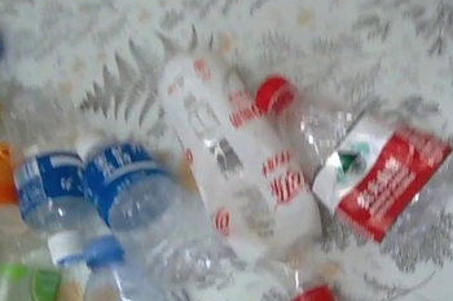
Could you work out how the loose red cap @ <315, 300> must move to reach the crushed red-label bottle @ <381, 173>, in terms of the camera's left/right, up/down and forward/back? Answer: 4.5 cm to the right, then 8.8 cm up, then 0.3 cm back.
Do you think the crushed red-label bottle @ <381, 173> is narrow enough for the gripper fingers if they open to 10 cm? (Y/N) Answer: Y.
